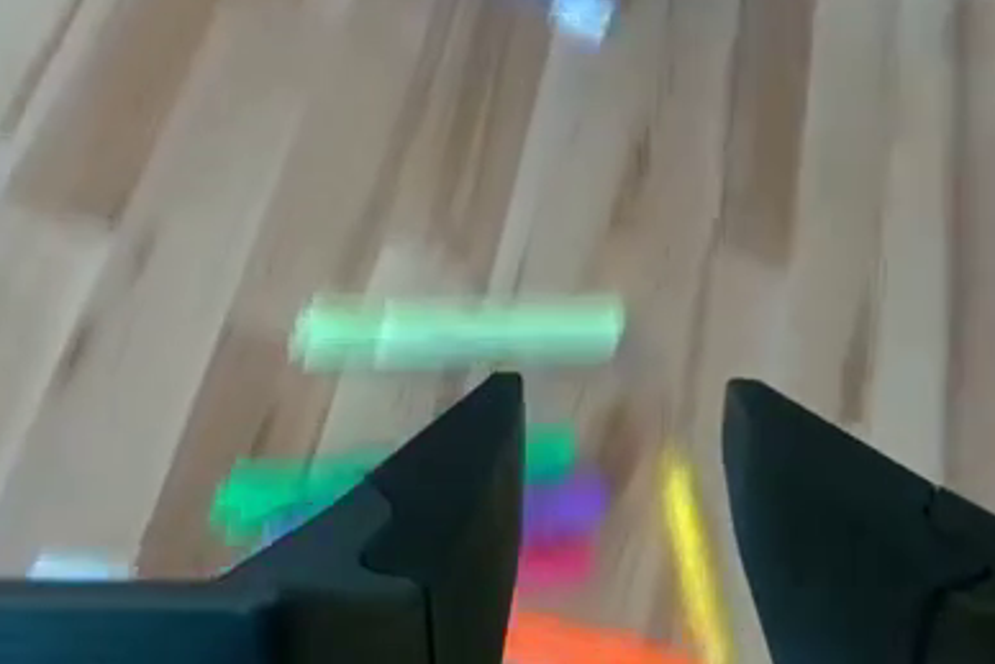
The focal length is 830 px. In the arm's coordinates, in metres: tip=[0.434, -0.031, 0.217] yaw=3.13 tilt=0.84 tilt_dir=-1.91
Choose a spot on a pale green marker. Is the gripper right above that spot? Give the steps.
Pale green marker: at (460, 332)
Where the gripper would land: (396, 568)
Error right in the image ~ 0.015 m
Error up in the image ~ 0.083 m
Image right, in the arm's axes = (cos(yaw), sin(yaw)) = (cos(3.13), sin(3.13)) = (-1.000, 0.012)
Image up, in the arm's axes = (-sin(yaw), cos(yaw)) = (-0.012, -1.000)
Move = error right * image right + error up * image up = 0.015 * (-1.000, 0.012) + 0.083 * (-0.012, -1.000) = (-0.016, -0.083) m
New position = tip + move = (0.434, -0.031) + (-0.016, -0.083) = (0.418, -0.114) m
Length of the move = sqrt((-0.016)**2 + (-0.083)**2) = 0.085 m
Lined up (within 0.02 m)? 0.085 >= 0.02, so no
